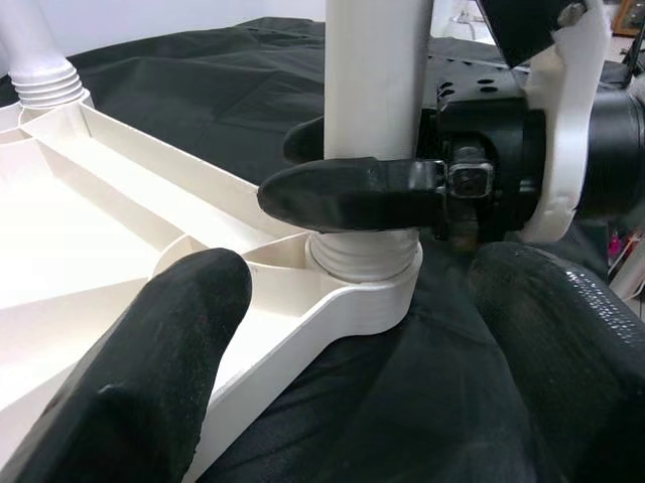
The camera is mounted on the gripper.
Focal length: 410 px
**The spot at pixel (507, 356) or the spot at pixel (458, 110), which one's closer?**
the spot at pixel (507, 356)

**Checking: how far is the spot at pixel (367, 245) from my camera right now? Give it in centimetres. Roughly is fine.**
about 16 cm

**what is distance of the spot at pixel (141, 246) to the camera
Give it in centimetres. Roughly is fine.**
about 23 cm

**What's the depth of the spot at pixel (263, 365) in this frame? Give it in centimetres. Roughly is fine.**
about 14 cm

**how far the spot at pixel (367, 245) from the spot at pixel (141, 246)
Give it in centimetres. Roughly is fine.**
about 14 cm

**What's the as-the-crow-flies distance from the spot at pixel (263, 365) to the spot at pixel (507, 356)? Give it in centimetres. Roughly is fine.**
about 8 cm

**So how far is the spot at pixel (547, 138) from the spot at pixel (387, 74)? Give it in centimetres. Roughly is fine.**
about 6 cm

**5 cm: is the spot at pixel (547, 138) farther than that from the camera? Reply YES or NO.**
YES

